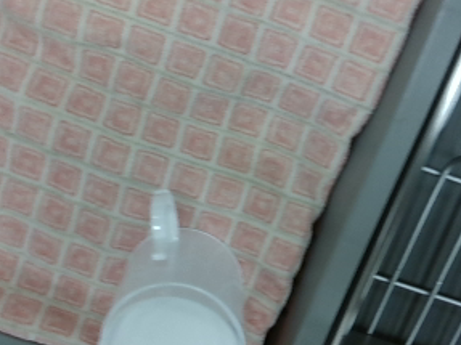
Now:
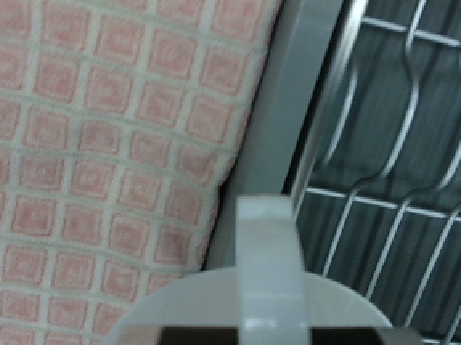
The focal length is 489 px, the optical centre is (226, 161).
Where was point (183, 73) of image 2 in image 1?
[338, 41]
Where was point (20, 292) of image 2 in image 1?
[178, 203]
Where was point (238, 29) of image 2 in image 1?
[389, 10]
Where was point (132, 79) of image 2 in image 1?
[297, 42]
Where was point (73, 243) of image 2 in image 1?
[224, 168]
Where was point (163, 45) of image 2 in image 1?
[326, 18]
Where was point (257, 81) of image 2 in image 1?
[396, 52]
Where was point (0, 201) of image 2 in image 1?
[176, 128]
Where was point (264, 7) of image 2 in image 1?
out of view
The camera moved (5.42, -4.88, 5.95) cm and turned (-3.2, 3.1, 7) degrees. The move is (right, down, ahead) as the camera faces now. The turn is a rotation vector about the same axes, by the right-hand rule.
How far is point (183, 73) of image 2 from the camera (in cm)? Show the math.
Match in image 1: (338, 41)
Lens distortion: small
With the camera's turn undone = (338, 41) rotated by (3.2, -3.1, -7) degrees = (295, 2)
Parallax in x = 295 - 183 = 112 px
Pixels from centre = 295 - 226 = 69 px
Depth = (focal length × move right - pixels from centre × move ahead) / parallax = (489 × 5.42 - 69 × 5.95) / 112 = (2650.38 - 410.55) / 112 = 2239.83 / 112 = 20.0 cm
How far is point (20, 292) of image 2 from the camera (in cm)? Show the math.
Match in image 1: (178, 203)
Lens distortion: small
With the camera's turn undone = (178, 203) rotated by (3.2, -3.1, -7) degrees = (155, 183)
Parallax in x = 155 - 20 = 135 px
Pixels from centre = 155 - 226 = -71 px
Depth = (focal length × move right - pixels from centre × move ahead) / parallax = (489 × 5.42 - (-71) × 5.95) / 135 = (2650.38 - (-422.45)) / 135 = 3072.83 / 135 = 22.8 cm
